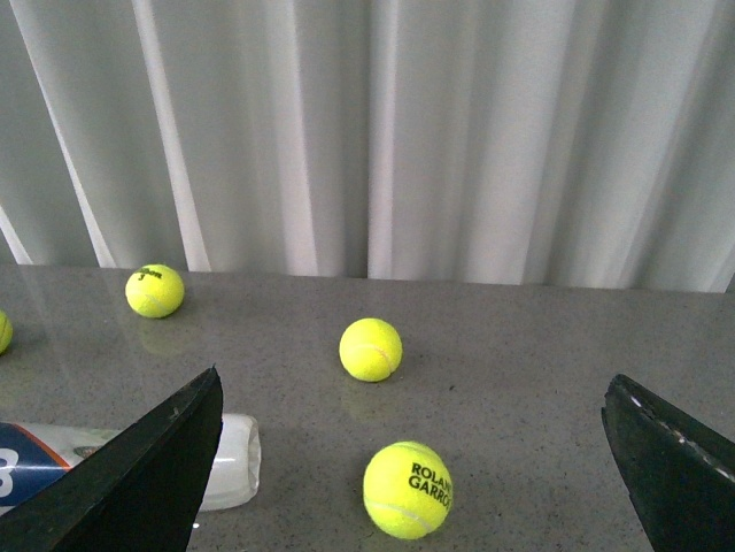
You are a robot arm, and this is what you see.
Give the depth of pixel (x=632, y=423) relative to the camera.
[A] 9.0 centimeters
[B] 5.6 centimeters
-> A
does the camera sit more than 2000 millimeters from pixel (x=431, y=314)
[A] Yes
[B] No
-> B
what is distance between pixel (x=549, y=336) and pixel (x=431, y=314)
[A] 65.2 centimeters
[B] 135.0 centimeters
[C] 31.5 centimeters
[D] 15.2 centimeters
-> D
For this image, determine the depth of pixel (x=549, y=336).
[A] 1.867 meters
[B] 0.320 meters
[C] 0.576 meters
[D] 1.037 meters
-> C
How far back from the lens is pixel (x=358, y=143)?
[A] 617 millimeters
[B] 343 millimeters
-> A
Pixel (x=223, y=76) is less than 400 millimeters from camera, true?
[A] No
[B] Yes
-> A
